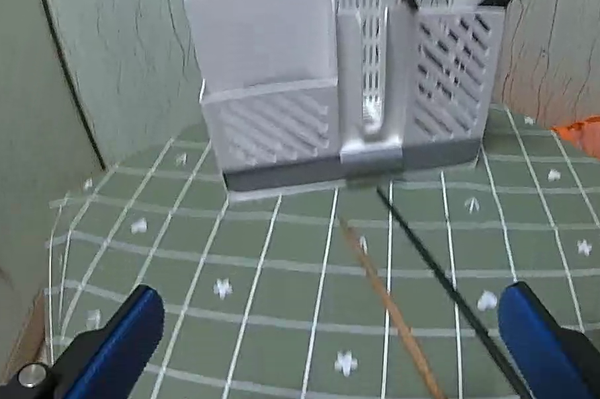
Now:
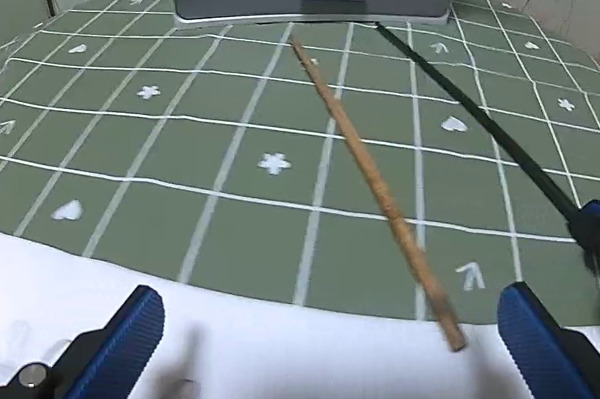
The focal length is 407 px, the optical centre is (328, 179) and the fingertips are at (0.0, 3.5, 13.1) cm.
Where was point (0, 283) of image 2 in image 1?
out of view
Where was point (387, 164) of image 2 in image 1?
[434, 354]
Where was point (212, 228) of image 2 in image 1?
out of view
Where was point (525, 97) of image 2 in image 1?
[548, 250]
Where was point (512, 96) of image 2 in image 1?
[537, 252]
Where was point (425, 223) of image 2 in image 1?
out of view
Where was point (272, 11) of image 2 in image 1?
[317, 180]
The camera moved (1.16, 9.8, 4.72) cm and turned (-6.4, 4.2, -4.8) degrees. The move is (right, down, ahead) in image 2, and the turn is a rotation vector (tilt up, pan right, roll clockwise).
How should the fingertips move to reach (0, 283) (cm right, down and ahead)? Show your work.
Same point in image 1: out of view, so can't triangulate
Estimated depth ≈ 14.1 cm
Right of the camera ≈ -15.6 cm
Down from the camera ≈ 5.0 cm
From the fingertips = (right, down, depth) - fingertips = (-15.6, 5.0, 14.1) - (0.0, 3.5, 13.1) = (-15.6, 1.5, 1.0) cm
Would the fingertips close on that exact spot? no
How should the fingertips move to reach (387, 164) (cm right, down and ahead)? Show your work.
Same point in image 1: (434, 354)
Lens distortion: too large to triangulate
Estimated depth ≈ 21.0 cm
Right of the camera = (x - centre x) × depth / focal length = (387 - 328) × 21.0 / 407 = 3.0 cm
Down from the camera = (y - centre y) × depth / focal length = (164 - 179) × 21.0 / 407 = -0.8 cm
From the fingertips = (right, down, depth) - fingertips = (3.0, -0.8, 21.0) - (0.0, 3.5, 13.1) = (3.0, -4.3, 7.9) cm
Would the fingertips close on that exact spot? no
